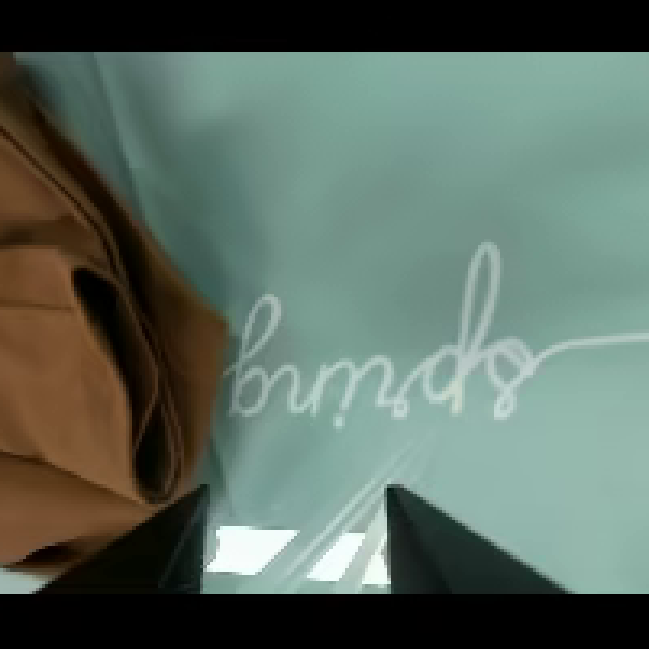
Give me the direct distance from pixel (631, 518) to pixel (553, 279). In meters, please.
0.066 meters

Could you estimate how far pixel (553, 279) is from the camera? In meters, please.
0.183 meters

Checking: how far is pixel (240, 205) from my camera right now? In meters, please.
0.216 meters

